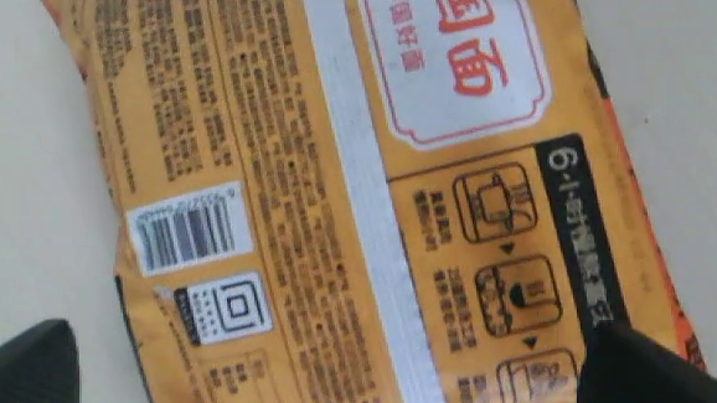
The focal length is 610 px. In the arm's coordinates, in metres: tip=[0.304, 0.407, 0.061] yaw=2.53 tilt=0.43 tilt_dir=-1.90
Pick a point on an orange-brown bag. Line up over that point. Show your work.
Orange-brown bag: at (352, 213)
Where the gripper would land: (341, 345)
Gap right in the picture ~ 0.002 m
Gap up in the picture ~ 0.030 m
Picture right, in the arm's axes = (cos(yaw), sin(yaw)) = (cos(2.53), sin(2.53)) = (-0.819, 0.574)
Picture up, in the arm's axes = (-sin(yaw), cos(yaw)) = (-0.574, -0.819)
Move = gap right * picture right + gap up * picture up = 0.002 * (-0.819, 0.574) + 0.030 * (-0.574, -0.819) = (-0.019, -0.023) m
Goal = tip + move = (0.304, 0.407) + (-0.019, -0.023) = (0.285, 0.384) m
Distance to move = sqrt((-0.019)**2 + (-0.023)**2) = 0.030 m
Lined up before moving (within 0.02 m)? 0.030 >= 0.02, so no
